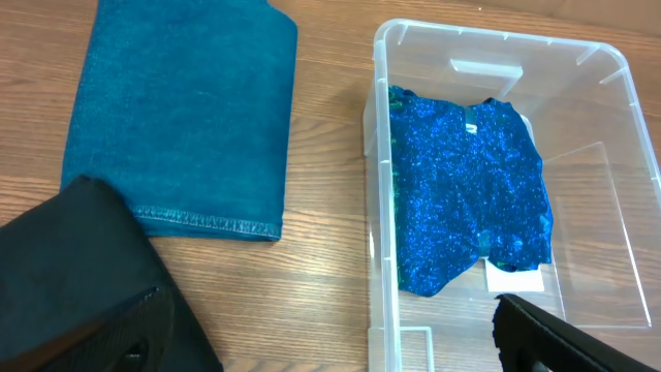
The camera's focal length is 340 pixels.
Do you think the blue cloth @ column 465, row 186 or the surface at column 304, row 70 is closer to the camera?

the blue cloth @ column 465, row 186

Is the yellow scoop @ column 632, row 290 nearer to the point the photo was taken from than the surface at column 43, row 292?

yellow scoop not found

